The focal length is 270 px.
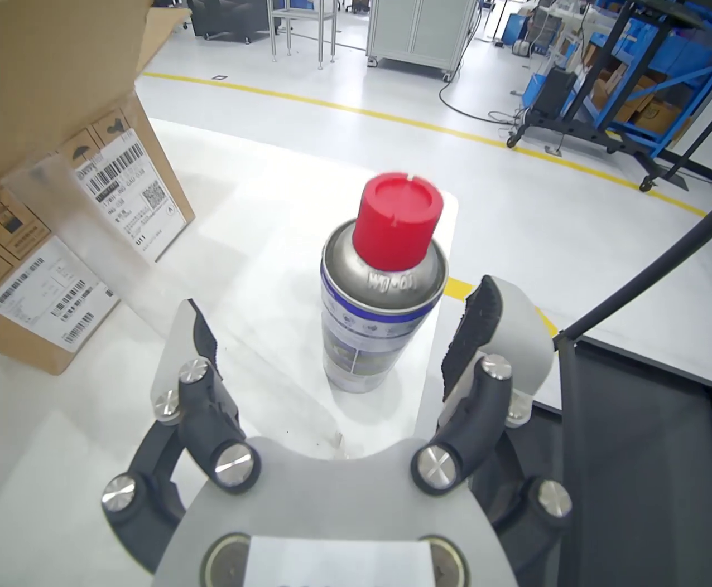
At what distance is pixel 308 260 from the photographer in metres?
0.325

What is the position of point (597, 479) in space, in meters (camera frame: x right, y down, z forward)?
(0.367, 0.283, 0.383)

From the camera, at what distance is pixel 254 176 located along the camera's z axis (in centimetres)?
40.4

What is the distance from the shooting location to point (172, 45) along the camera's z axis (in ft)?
9.062

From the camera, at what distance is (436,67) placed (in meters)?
2.440

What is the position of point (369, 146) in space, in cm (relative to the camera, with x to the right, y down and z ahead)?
(8.2, -96.1, 168.1)

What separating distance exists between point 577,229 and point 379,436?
1.680 m

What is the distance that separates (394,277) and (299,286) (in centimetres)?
20.2

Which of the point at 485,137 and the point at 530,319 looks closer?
the point at 530,319

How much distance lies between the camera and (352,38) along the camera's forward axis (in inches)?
123.78

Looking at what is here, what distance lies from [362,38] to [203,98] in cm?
254.8

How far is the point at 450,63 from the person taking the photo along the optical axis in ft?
7.823

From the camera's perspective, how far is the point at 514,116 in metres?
2.104

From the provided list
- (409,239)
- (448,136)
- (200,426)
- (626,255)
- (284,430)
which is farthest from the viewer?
(448,136)

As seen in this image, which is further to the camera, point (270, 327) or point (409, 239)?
point (270, 327)

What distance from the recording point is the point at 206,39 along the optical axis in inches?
116.47

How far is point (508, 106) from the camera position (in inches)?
88.39

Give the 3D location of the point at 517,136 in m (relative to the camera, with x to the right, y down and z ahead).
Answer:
(1.098, -1.065, 1.726)

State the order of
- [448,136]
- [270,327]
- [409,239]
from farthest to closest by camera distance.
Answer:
[448,136] > [270,327] > [409,239]

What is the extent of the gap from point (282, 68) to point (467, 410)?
3319 mm

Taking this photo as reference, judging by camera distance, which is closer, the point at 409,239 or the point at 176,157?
the point at 409,239

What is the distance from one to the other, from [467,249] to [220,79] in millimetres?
2647

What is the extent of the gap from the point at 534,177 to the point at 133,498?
6.895 ft
